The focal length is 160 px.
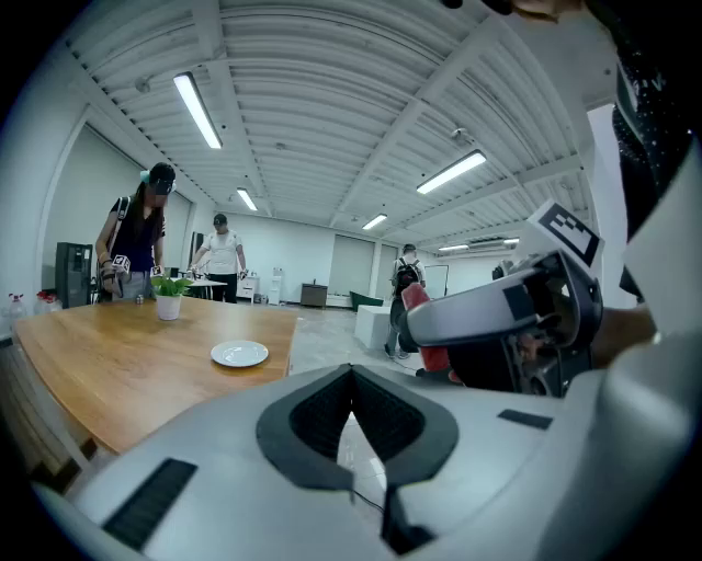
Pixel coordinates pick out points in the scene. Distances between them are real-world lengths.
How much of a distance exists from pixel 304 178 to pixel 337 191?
0.751 meters

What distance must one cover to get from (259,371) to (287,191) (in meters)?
3.954

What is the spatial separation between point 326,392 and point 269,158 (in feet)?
10.967

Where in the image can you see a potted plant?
(168, 296)

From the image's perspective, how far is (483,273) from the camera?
13.403ft

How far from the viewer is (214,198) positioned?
3669mm

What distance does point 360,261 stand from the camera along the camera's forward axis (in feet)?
16.992

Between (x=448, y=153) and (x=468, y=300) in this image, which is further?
(x=448, y=153)

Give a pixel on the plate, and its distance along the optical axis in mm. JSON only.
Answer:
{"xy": [239, 353], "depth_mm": 389}

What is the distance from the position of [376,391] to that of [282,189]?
13.513ft

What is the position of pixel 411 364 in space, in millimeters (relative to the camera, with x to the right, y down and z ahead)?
(816, 1104, 1983)

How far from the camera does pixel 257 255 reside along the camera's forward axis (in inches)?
179.71

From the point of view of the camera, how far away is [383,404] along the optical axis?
69 millimetres

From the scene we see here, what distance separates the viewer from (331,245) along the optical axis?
16.374 feet

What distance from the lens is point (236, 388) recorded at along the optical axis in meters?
0.256

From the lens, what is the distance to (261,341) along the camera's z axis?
0.509 metres

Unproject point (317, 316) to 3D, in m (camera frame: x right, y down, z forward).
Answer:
(-0.859, 0.920, 4.243)

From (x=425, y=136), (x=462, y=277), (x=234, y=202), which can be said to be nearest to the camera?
(x=425, y=136)

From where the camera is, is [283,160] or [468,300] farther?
[283,160]
